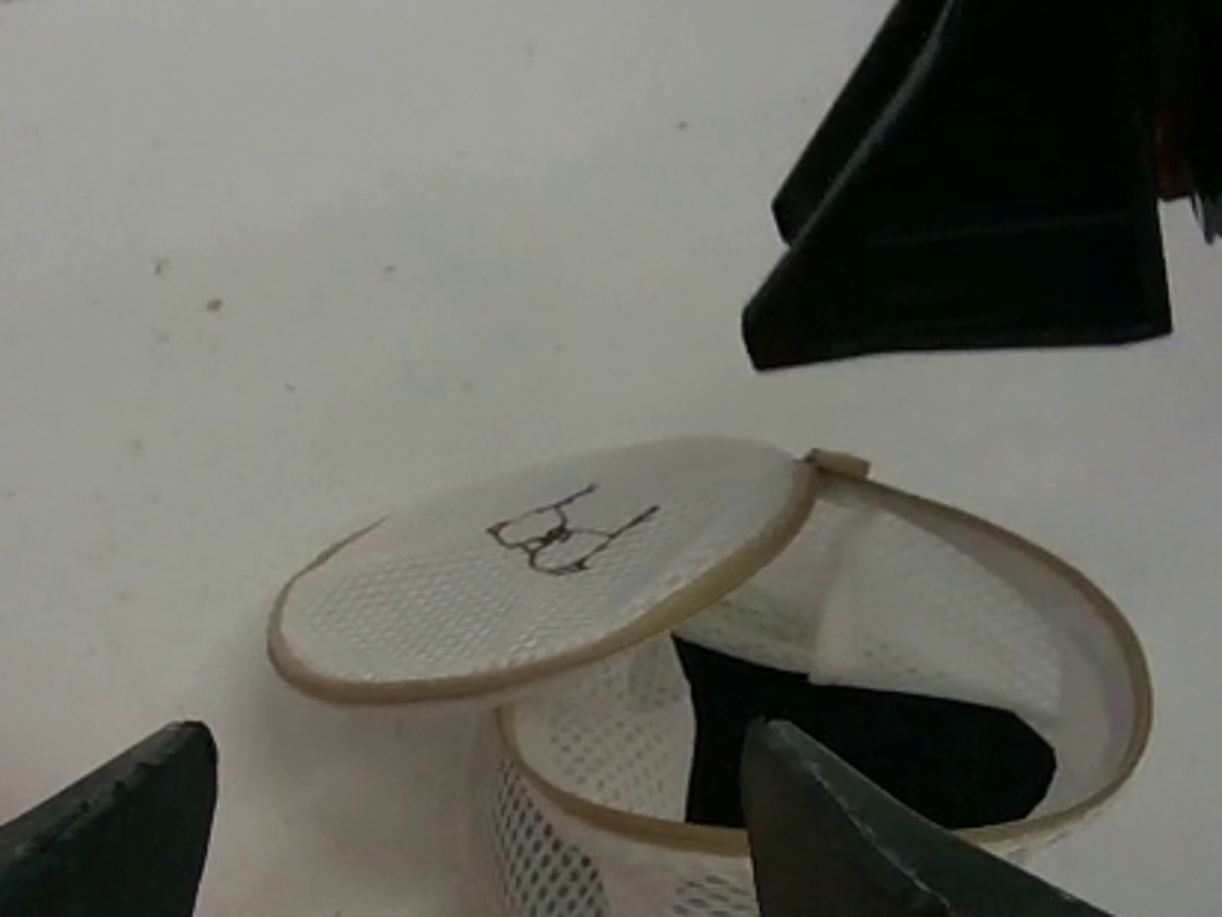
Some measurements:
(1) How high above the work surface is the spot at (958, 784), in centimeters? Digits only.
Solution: 8.1
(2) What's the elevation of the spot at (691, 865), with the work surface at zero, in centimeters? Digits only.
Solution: 12.1
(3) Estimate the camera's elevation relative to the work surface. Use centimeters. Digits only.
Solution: 34.3
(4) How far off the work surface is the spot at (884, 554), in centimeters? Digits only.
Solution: 10.2
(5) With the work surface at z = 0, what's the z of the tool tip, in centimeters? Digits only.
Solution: 20.5
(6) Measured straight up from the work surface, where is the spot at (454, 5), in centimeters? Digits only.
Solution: 0.0
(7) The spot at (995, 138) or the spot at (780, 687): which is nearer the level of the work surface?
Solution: spot at (780, 687)
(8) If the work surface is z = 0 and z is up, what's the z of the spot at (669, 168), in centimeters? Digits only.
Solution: 0.0
